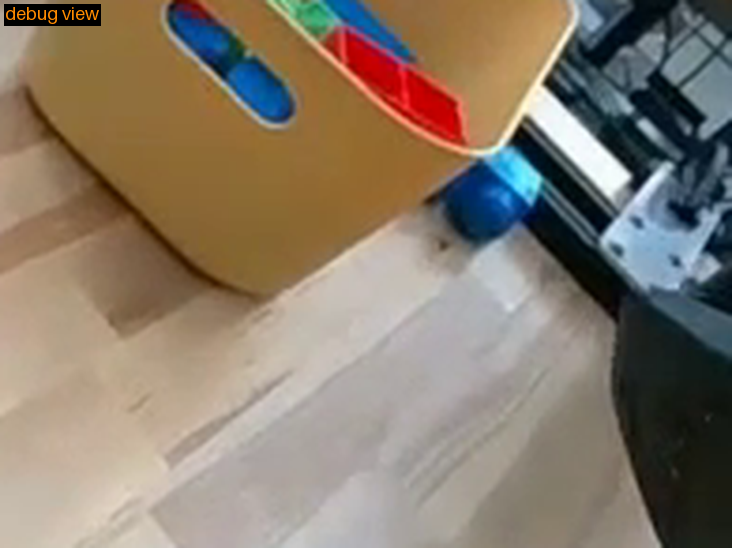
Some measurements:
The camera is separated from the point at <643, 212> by 79.4 cm.
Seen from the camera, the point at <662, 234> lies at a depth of 78.6 cm.
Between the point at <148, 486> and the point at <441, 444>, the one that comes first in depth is the point at <148, 486>.
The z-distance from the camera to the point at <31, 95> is 48.9 cm.
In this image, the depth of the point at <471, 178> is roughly 67.0 cm.
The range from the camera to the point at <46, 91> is 47.6 cm.
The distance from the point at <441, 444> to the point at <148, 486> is 16.3 cm.
